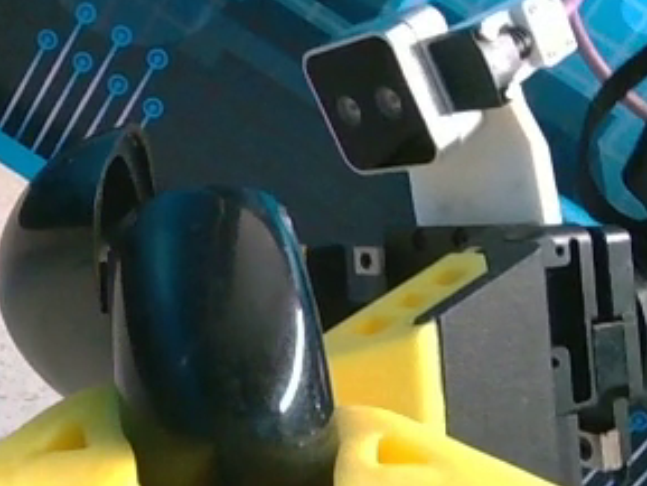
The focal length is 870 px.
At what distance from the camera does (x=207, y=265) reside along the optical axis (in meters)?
0.081

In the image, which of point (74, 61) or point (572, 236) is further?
point (74, 61)

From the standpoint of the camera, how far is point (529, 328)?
0.200 metres

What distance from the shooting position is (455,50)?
0.773 ft

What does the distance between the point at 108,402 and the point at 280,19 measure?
64.9 cm

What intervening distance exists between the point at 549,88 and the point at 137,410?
0.673 metres

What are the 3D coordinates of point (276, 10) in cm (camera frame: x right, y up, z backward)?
(-3.9, 19.1, -70.2)

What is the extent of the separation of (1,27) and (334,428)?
0.730 m

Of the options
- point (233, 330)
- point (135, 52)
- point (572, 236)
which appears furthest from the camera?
point (135, 52)

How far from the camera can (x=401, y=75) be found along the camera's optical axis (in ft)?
0.780

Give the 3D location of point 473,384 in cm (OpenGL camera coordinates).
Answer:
(3.0, -2.9, -19.0)

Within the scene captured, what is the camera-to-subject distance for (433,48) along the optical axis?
9.39 inches

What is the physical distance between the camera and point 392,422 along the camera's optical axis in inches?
3.43

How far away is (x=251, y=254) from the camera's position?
83 millimetres

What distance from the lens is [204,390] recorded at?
75mm

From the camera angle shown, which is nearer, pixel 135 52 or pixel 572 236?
pixel 572 236

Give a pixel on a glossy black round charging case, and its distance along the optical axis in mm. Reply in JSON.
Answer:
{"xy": [220, 363], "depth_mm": 76}

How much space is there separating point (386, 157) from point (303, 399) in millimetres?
185
